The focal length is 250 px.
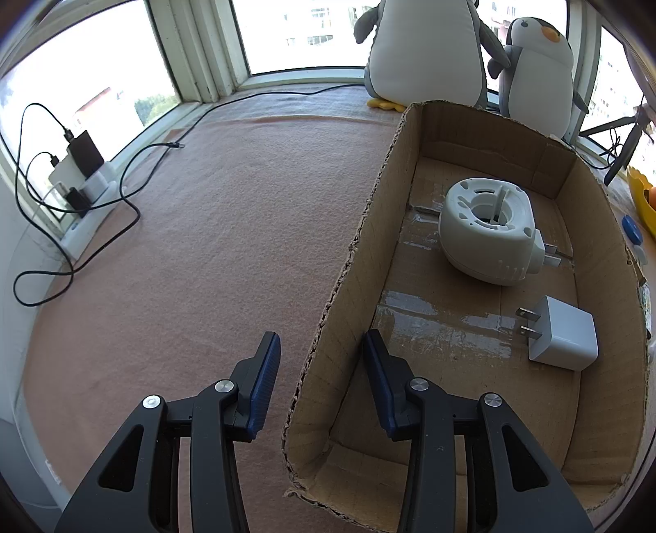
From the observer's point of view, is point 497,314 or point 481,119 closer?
point 497,314

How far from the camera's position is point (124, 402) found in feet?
0.40

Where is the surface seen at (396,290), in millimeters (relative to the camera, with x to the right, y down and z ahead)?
(42, 11, 143)

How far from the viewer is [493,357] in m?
0.11

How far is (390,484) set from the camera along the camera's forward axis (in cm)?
8.5

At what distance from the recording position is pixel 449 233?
0.391ft

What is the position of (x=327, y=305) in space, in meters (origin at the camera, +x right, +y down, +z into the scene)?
(0.001, 0.010, 0.080)

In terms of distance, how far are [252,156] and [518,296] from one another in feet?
0.91

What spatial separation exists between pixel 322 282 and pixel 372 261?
0.05m

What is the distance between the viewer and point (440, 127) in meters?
0.18

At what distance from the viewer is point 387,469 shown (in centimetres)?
9.1

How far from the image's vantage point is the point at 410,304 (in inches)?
5.40

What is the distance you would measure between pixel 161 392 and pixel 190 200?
7.15 inches

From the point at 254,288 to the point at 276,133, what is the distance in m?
0.21

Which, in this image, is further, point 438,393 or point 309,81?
point 309,81

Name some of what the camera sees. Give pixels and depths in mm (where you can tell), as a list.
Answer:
- box (356, 262): 93 mm
- windows (286, 37)

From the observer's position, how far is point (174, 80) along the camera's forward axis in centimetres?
34.5

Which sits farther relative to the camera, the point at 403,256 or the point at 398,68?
the point at 398,68
